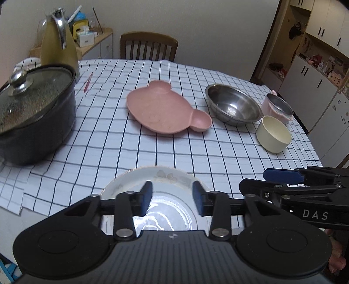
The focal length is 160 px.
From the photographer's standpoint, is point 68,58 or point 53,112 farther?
point 68,58

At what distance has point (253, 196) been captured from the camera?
0.294 ft

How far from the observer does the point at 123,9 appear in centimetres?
85.1

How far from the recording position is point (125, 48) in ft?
3.589

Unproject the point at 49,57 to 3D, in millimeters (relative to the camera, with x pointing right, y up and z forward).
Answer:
(-378, 269, 336)

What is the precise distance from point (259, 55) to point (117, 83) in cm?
134.4

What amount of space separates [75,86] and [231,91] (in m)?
0.537

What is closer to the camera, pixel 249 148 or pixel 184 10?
pixel 249 148

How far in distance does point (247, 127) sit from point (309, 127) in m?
2.091

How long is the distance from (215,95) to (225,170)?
0.268 m

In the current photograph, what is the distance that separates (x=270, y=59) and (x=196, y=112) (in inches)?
124.87

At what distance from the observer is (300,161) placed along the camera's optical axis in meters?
0.409

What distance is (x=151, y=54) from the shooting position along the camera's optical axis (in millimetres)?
1164

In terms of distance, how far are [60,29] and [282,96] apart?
2977 mm

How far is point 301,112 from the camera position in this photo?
183.1 centimetres

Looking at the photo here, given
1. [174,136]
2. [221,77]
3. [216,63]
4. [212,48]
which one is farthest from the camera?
[216,63]

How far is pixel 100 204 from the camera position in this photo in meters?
0.085

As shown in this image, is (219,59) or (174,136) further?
(219,59)

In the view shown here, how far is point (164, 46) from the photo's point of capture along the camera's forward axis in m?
1.087

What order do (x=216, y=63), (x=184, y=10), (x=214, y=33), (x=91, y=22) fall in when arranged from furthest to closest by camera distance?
(x=216, y=63) > (x=214, y=33) > (x=184, y=10) > (x=91, y=22)

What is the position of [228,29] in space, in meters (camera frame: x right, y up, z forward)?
(0.450, 0.931, 1.017)

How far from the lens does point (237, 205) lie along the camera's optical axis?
0.089m

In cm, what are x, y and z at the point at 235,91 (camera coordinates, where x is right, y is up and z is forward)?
(21.7, 18.5, 51.0)
